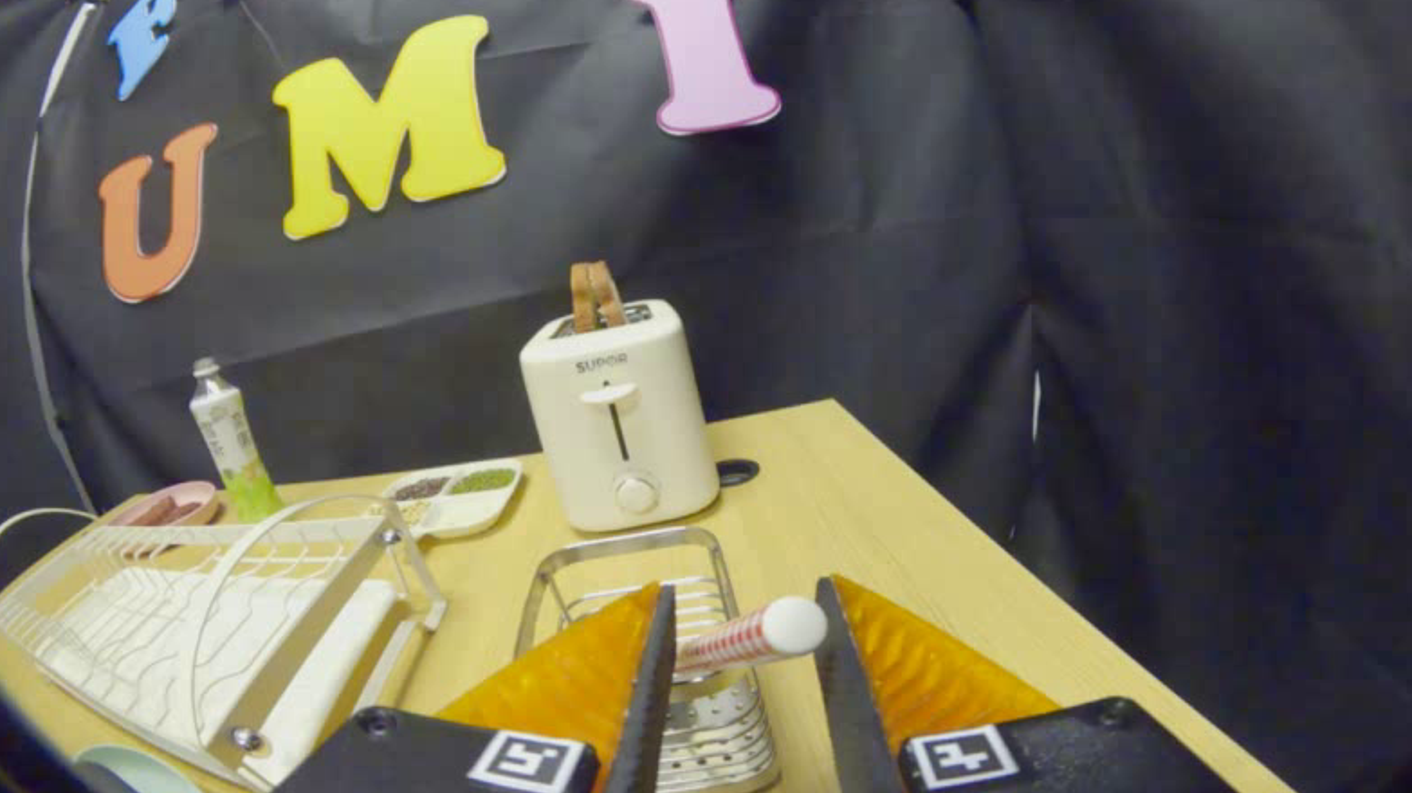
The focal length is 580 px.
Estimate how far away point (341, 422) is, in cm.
62.2
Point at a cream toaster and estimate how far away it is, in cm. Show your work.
Position in the image: (612, 377)
Opposite edges: (540, 436), (698, 399)
Apparent size = sqrt((698 - 540)**2 + (436 - 399)**2) = 162 px
True size ~ 11.4 cm
Distance from the camera = focal length * true size / apparent size = 580 * 11.4 / 162 = 40.8 cm
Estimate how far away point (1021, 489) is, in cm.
81.8
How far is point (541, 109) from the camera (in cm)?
59.8
